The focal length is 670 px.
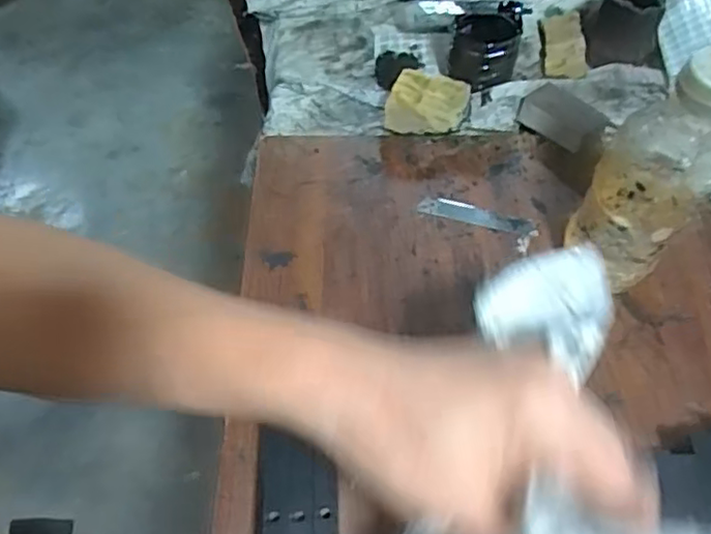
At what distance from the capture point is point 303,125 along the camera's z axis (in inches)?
25.69

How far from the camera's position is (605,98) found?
63.5 cm

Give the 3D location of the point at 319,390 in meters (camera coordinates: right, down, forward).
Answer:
(-0.014, 0.046, 0.251)

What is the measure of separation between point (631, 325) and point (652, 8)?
294 mm

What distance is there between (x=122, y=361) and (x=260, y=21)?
572 millimetres

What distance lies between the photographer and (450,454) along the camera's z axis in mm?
233

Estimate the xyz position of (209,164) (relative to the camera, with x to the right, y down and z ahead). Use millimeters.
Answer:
(-405, -286, 1854)

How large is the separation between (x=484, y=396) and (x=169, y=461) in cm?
124.8

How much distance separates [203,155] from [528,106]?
4.665ft

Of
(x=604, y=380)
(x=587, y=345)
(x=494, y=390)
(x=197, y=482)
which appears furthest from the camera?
(x=197, y=482)

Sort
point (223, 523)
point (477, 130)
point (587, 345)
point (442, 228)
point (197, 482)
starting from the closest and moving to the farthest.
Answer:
point (587, 345) < point (223, 523) < point (442, 228) < point (477, 130) < point (197, 482)

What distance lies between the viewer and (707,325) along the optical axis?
1.673ft

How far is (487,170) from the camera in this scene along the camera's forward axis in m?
0.593

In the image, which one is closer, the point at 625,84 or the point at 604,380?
the point at 604,380

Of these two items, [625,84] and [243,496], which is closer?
[243,496]

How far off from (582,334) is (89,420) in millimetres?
1295

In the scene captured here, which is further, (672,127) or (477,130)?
(477,130)

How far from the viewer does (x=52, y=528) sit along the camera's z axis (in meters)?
0.352

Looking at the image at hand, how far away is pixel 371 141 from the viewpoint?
611 millimetres

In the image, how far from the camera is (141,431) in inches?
54.90

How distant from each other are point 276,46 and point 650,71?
0.377m

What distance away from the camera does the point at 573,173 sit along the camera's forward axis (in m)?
0.579

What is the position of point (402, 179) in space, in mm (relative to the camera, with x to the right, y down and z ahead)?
(41, -77, 586)
